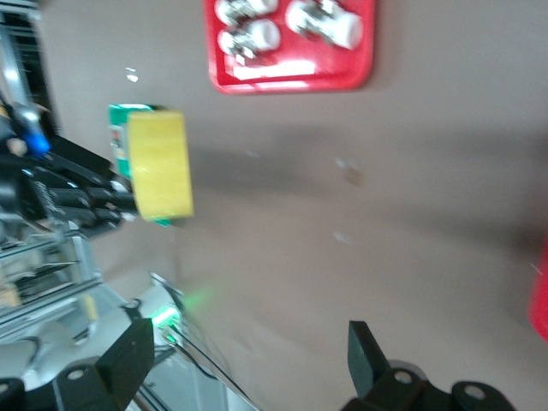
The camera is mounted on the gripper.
Input: What depth would a depth sensor at the camera report for the surface at [247, 14]? No need to be exact. Tell me briefly.
Output: That's 52 centimetres.
Input: What's the camera's distance to the surface at [319, 152]? No need to be exact. Tell me briefly.
Output: About 56 centimetres from the camera.
Input: Along the viewing direction, how far away is the surface at [276, 365]? No need to be exact. Tell me briefly.
Output: Looks like 82 centimetres.
Input: Please tell me the depth of the surface at [293, 15] as seen from the camera. No need to be exact. Tell me briefly.
Output: Around 46 centimetres.
